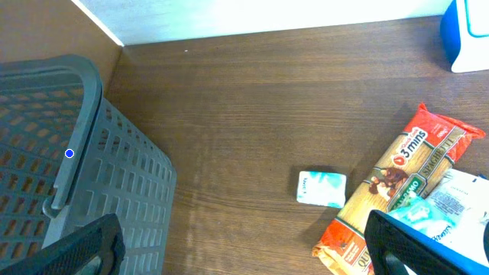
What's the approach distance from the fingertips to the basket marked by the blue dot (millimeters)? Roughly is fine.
130

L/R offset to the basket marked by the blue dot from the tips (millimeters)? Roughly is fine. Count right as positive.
-165

